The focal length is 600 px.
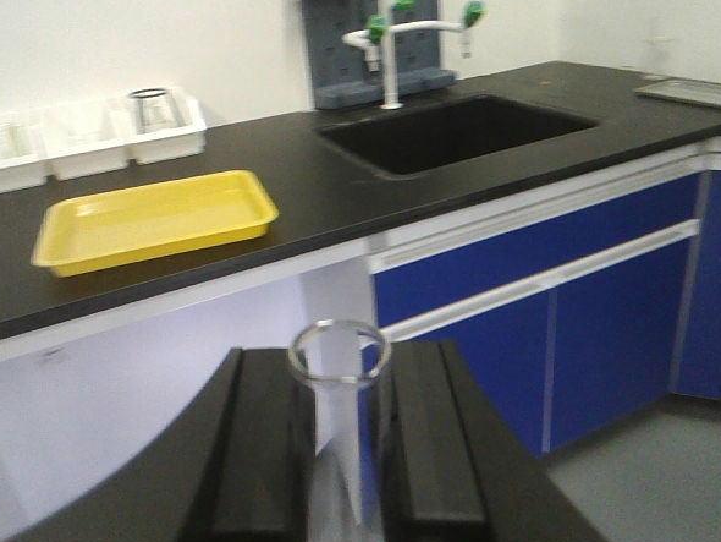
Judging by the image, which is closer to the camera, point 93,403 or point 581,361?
point 93,403

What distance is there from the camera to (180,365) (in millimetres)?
1266

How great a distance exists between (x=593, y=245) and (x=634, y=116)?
31.3cm

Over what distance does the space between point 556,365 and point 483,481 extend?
4.249 ft

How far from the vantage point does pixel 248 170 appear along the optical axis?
45.76 inches

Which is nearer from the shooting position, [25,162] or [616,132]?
[25,162]

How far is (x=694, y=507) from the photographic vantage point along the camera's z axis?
136.6 centimetres

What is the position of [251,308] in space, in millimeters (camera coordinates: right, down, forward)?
(-234, 82, 1294)

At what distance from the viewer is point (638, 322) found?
1.382m

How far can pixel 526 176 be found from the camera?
1.034 m

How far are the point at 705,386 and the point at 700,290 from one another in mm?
264

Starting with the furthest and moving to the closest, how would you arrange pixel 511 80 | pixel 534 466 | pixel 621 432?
pixel 511 80 > pixel 621 432 > pixel 534 466

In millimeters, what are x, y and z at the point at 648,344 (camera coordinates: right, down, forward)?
(660, 167, 1431)

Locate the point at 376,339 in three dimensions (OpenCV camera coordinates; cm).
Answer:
(0.3, 1.4, 12.3)

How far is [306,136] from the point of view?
53.08 inches

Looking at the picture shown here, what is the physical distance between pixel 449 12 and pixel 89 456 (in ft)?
4.694

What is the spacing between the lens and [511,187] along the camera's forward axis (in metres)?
1.023

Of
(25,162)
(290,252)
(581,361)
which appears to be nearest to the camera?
(290,252)

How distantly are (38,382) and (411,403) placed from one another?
1.232 m

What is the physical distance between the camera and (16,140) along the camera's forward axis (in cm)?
119.8

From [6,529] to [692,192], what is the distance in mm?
1565

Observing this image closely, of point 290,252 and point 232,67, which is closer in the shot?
point 290,252

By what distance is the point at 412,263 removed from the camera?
1013 mm
